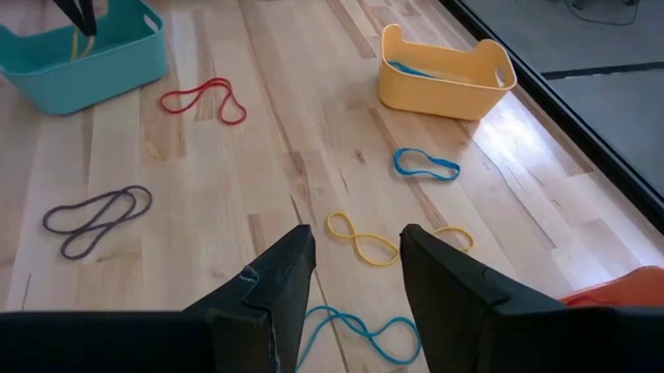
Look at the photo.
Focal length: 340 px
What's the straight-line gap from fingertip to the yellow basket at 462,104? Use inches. 13.0
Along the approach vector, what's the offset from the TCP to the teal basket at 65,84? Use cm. 23.9
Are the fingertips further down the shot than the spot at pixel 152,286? no
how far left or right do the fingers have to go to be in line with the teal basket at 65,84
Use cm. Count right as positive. -26.6
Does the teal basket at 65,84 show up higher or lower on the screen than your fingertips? higher
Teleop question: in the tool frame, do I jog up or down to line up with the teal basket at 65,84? up
